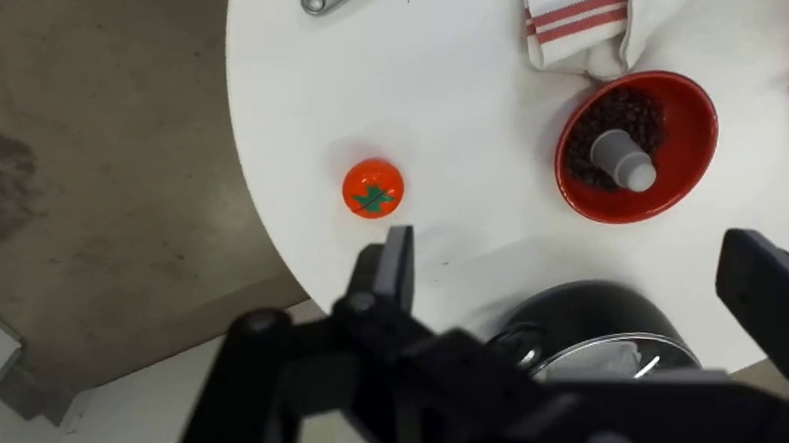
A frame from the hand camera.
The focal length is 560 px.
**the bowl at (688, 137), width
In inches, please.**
Approximately 6.4 inches

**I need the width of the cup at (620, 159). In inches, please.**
Approximately 1.6 inches

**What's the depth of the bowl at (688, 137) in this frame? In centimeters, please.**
Approximately 57.3 centimeters

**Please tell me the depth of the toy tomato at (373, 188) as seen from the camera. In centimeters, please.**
Approximately 53.0 centimeters

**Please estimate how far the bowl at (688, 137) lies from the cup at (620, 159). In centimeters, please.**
Approximately 9.0 centimeters

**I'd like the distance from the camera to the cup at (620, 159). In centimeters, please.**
Approximately 53.9 centimeters

